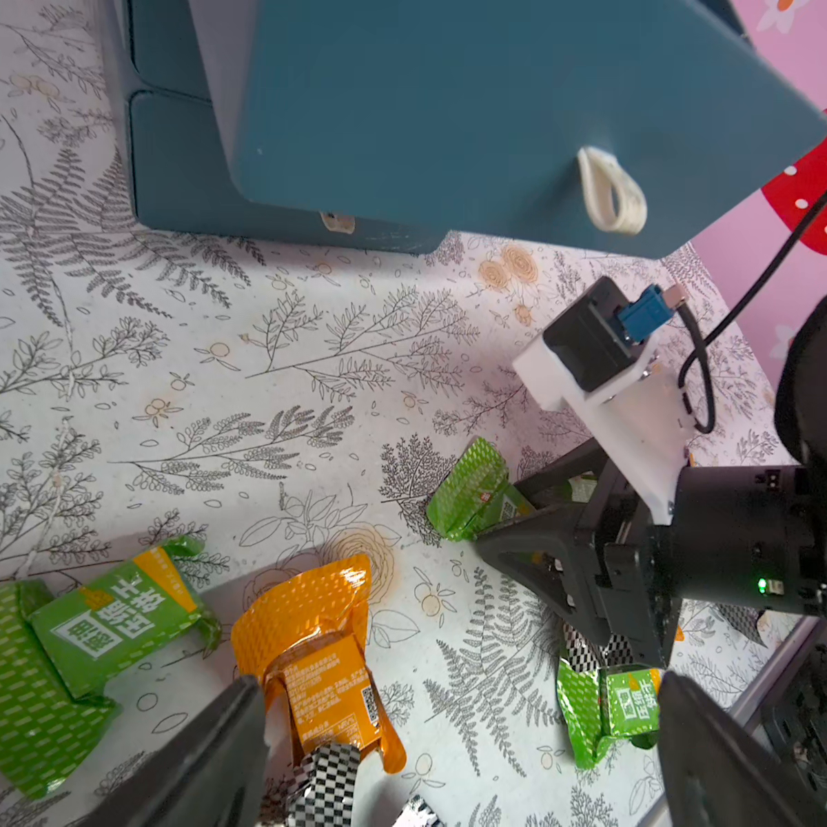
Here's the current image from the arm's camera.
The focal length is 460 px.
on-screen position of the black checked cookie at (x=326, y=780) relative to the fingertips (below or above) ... below
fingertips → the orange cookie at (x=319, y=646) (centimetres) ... 12.0
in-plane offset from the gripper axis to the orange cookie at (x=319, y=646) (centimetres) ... 6.2 left / 7.3 down
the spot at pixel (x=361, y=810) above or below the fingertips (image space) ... below
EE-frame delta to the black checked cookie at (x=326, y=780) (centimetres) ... 5.2 left / 9.5 down / 3.4 forward
